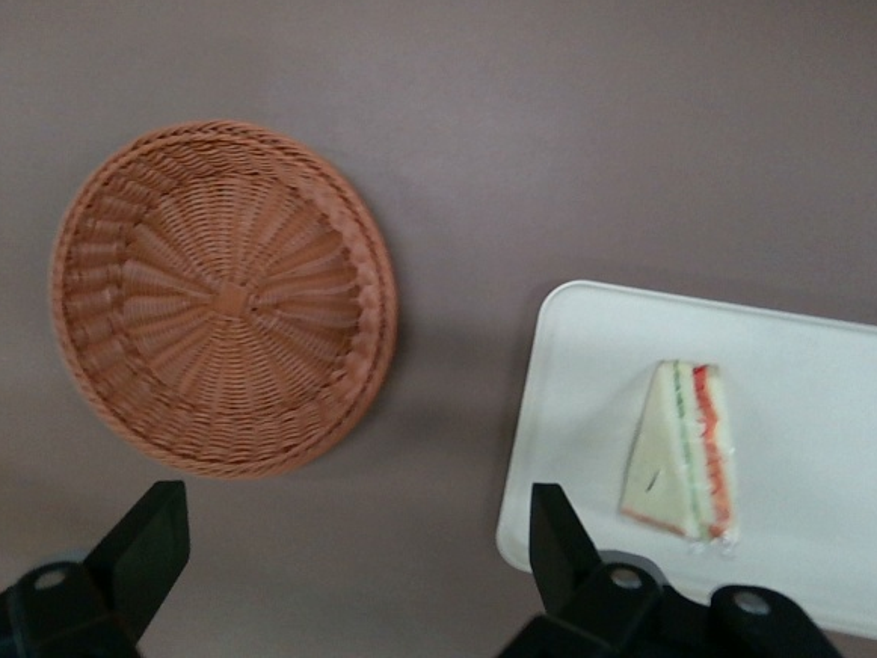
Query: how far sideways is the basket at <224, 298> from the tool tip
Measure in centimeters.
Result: left: 14.6
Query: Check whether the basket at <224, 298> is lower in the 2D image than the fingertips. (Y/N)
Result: N
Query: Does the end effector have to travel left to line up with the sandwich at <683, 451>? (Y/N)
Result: N
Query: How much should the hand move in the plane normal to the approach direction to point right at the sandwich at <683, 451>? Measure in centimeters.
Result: right: 22.3, down: 10.6
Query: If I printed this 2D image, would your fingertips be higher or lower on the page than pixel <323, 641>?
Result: higher
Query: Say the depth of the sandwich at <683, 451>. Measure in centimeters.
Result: 44.3
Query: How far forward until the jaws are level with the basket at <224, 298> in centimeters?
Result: 35.3
